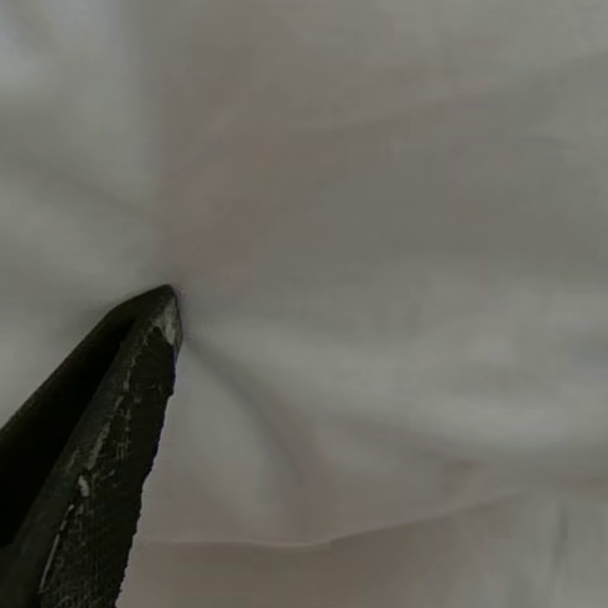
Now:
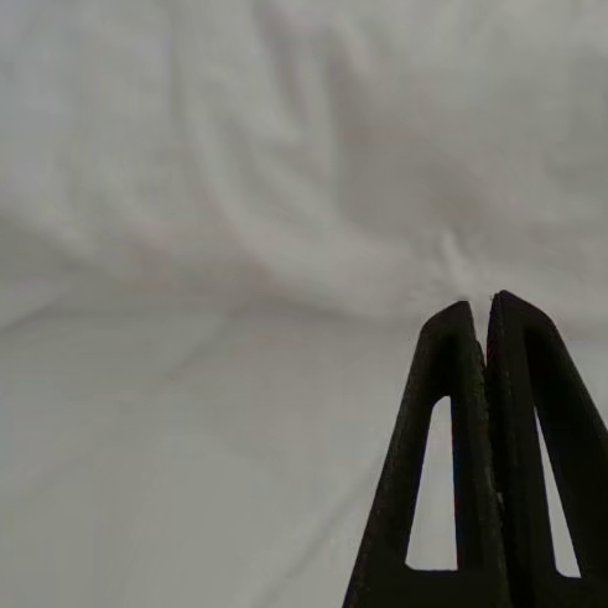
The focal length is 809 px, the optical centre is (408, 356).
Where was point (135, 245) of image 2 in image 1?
out of view
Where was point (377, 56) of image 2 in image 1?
out of view
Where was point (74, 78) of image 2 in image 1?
out of view
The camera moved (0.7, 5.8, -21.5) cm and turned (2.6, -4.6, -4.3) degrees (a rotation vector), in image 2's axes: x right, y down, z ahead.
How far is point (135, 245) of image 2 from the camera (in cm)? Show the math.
In image 1: out of view, so can't triangulate
Estimated depth ≈ 31.8 cm
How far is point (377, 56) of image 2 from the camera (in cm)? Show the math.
In image 1: out of view, so can't triangulate
Estimated depth ≈ 29.7 cm
